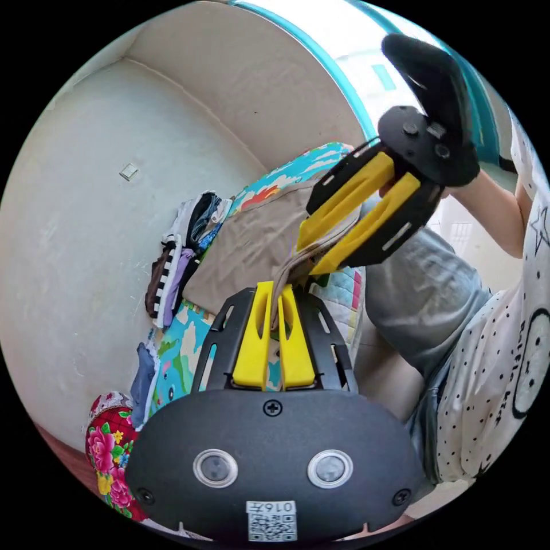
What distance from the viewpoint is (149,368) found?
592mm

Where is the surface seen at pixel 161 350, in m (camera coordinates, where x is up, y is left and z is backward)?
(-0.387, 0.632, -0.700)

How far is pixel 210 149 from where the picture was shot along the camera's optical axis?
127.9 cm

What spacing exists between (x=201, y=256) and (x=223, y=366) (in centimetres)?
97.2

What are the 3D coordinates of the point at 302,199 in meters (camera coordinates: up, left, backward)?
(0.274, -0.090, -0.502)

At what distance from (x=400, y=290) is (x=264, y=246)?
408mm

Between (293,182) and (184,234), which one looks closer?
(293,182)

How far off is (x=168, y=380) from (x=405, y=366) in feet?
3.791

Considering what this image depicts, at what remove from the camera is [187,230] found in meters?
0.838

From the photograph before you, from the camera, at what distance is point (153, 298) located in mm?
739

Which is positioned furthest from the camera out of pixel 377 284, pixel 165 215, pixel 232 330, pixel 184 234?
pixel 165 215

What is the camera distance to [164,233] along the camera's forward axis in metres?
1.051

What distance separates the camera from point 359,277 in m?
0.388

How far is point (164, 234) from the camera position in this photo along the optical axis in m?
1.041

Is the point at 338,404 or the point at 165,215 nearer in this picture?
the point at 338,404

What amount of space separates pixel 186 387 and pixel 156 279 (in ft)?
2.185

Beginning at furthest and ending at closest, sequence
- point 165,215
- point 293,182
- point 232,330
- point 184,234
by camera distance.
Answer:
point 165,215 → point 184,234 → point 293,182 → point 232,330

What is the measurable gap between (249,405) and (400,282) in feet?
1.525

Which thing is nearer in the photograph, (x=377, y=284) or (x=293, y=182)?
(x=377, y=284)

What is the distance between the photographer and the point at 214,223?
920mm

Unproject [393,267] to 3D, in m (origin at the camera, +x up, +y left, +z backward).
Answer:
(0.036, -0.316, -0.366)

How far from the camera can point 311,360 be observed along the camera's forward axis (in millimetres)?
69

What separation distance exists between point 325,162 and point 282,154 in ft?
4.743
